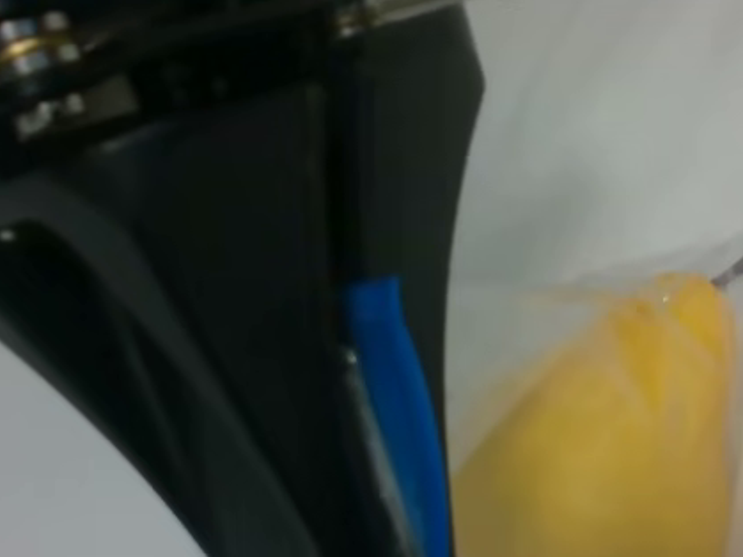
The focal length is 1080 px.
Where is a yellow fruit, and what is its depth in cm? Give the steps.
Position in the image: (612, 465)
Edges: (473, 451), (730, 459)
Apparent size = √((730 - 473)² + (459 - 451)²) = 257 px
Real size ≈ 5.8 cm
Depth = focal length · real size / apparent size = 1080 · 5.8 / 257 = 24.4 cm
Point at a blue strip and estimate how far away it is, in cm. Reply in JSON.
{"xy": [399, 430], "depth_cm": 11.8}
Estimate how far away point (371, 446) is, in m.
0.120
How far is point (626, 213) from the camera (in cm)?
31.6
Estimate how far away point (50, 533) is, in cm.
47.8
